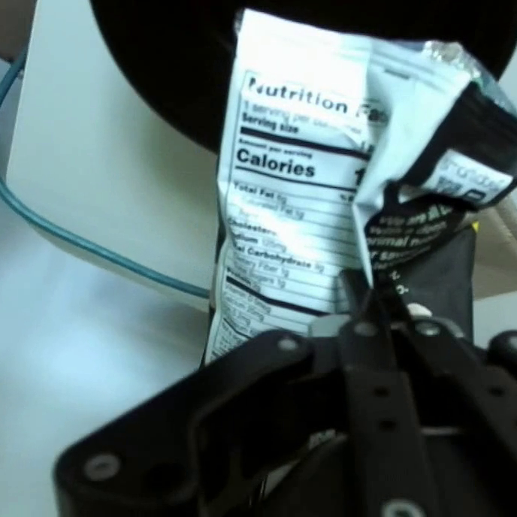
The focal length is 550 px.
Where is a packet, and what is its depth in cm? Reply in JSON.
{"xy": [380, 143], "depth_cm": 14.2}
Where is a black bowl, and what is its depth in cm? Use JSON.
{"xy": [166, 16], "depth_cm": 27.1}
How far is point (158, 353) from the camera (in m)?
1.107
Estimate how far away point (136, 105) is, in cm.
35.2
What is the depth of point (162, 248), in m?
0.479
